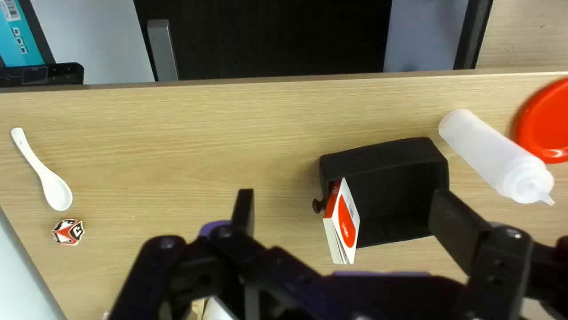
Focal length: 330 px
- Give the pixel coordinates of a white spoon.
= (41, 171)
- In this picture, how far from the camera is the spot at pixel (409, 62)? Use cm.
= 94.4
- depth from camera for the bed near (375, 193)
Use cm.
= Not in view.
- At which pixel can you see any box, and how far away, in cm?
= (381, 158), 45.5 centimeters
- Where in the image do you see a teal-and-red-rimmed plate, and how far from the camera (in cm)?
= Not in the image.
